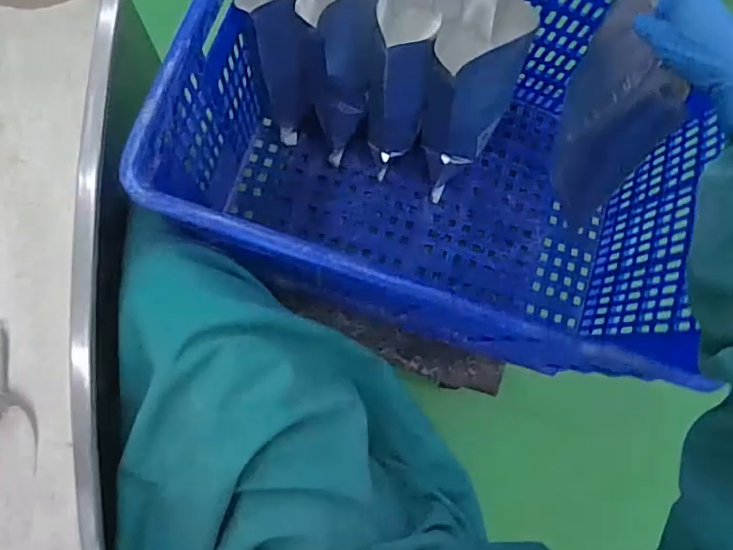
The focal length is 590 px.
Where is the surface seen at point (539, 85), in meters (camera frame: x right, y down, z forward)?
(0.271, -0.290, 0.854)

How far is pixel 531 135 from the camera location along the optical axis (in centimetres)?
88.9

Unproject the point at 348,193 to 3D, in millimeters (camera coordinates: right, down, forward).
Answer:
(-27, -120, 863)

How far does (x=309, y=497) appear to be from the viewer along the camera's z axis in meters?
0.45

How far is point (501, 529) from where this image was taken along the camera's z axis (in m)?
1.14

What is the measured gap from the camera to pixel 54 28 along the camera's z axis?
59.5 cm

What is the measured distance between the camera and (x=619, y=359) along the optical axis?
1.607 feet

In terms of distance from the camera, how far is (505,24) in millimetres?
697

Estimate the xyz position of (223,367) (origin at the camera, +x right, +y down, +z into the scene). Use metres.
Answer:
(-0.113, 0.074, 0.455)

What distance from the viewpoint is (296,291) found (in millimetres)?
825

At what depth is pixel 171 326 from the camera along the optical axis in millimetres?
457

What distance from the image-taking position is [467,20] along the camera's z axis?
0.68 meters
